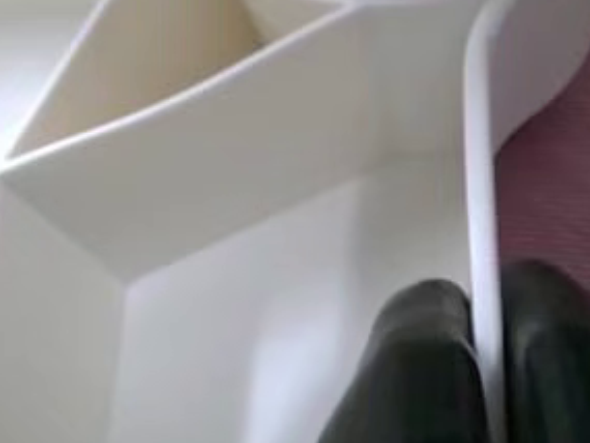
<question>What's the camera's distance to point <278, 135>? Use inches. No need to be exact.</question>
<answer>5in.</answer>
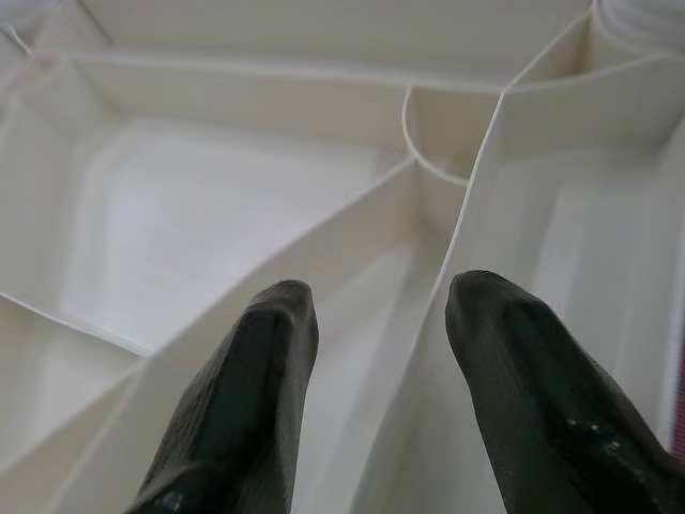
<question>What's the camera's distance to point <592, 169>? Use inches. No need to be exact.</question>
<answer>5in.</answer>
